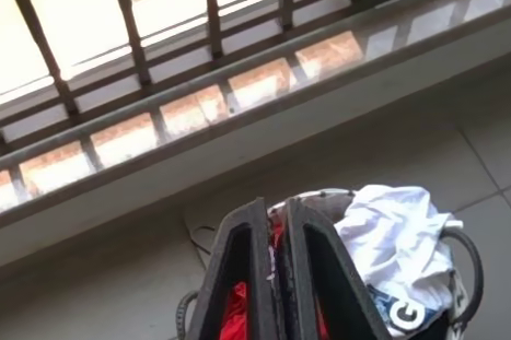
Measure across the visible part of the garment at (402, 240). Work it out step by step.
Physical size: about 21.8 cm
Opposite edges: (373, 185), (440, 313)
Size in pixels = sqrt((440 - 373)^2 + (313 - 185)^2) = 144 px
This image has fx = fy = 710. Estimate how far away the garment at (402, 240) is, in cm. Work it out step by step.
Distance from the camera = focal length * physical size / size in pixels = 710 * 21.8 / 144 = 107.5 cm
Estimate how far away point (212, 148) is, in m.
1.35
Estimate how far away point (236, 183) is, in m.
1.52
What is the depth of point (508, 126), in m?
1.50
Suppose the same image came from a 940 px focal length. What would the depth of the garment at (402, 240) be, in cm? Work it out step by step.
Distance from the camera = focal length * physical size / size in pixels = 940 * 21.8 / 144 = 142.3 cm
